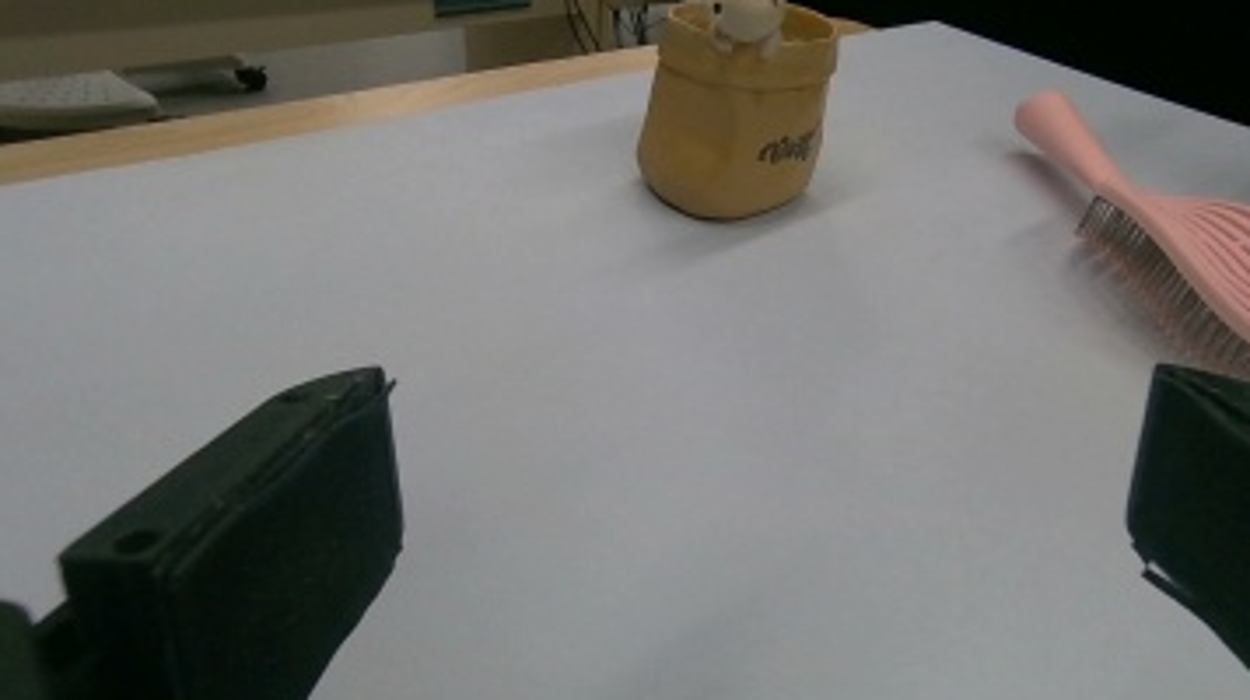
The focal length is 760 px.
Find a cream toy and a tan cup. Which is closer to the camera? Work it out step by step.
Cream toy: pixel (747, 5), depth ≈ 27.8 cm
Tan cup: pixel (737, 106), depth ≈ 30.7 cm
Compare the depths: 27.8 < 30.7
Answer: cream toy
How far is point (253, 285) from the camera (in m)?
0.269
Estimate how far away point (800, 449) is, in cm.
23.1
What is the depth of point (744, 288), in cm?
29.9
